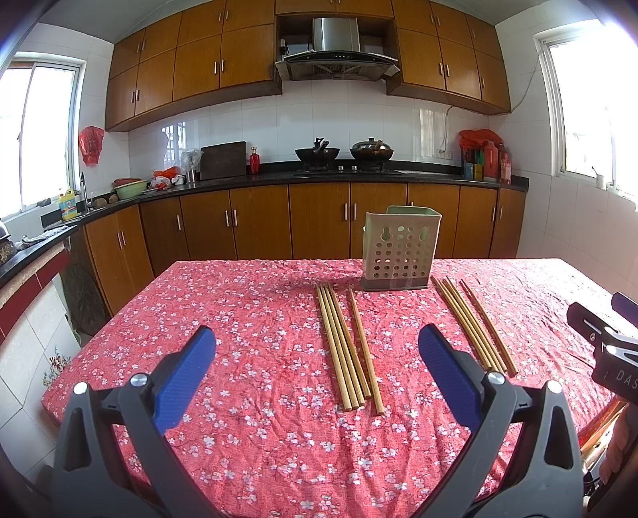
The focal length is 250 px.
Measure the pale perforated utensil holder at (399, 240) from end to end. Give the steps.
Physical size ≈ 15.7 cm
Opposite edges: (400, 289), (403, 206)
Size in the image = √((403 - 400)² + (289 - 206)²) = 83 px
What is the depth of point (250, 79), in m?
1.340
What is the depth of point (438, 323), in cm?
33.9
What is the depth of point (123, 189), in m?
1.580
